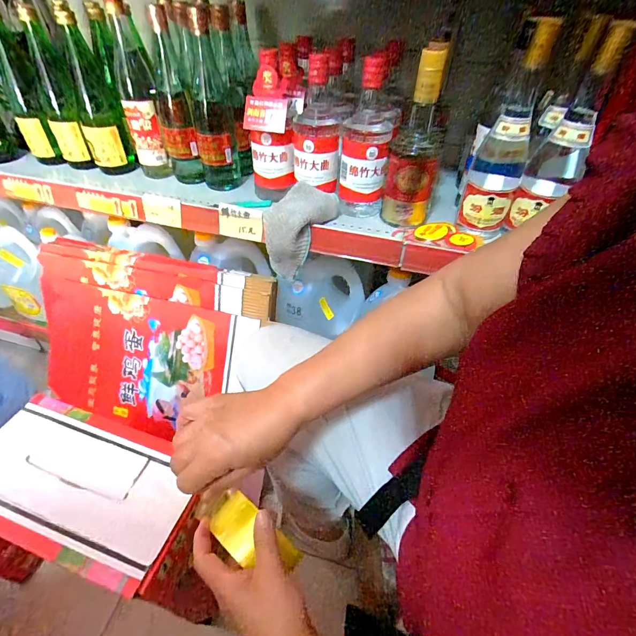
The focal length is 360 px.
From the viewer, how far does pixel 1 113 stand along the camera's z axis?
0.735 m

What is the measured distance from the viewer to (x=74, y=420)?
482mm

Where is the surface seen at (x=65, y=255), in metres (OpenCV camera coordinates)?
(-0.512, -0.126, 0.728)

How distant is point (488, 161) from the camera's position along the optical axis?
1.912 feet

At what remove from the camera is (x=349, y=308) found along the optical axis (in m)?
0.740

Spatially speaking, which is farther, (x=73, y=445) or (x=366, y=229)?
(x=366, y=229)

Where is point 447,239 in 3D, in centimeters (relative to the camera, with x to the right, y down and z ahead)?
(20.3, -12.2, 56.1)

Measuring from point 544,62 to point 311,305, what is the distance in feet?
1.665

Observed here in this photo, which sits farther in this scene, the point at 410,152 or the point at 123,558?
the point at 410,152

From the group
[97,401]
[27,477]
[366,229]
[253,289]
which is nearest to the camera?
[27,477]

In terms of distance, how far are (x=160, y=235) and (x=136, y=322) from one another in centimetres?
19.5

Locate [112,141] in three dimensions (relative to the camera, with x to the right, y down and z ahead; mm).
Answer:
(-397, -342, 694)

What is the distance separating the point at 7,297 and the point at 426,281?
1066mm

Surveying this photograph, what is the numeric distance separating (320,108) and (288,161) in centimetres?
9.7

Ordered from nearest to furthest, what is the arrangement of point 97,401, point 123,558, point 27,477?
1. point 123,558
2. point 27,477
3. point 97,401

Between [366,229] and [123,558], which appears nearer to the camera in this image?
[123,558]

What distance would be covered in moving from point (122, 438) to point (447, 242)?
1.757 ft

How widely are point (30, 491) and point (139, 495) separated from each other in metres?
0.125

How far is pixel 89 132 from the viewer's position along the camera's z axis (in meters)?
0.678

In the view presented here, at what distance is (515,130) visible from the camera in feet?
1.572

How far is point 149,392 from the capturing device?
0.741m

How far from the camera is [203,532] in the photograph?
0.361 meters

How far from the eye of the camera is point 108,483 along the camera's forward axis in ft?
1.399
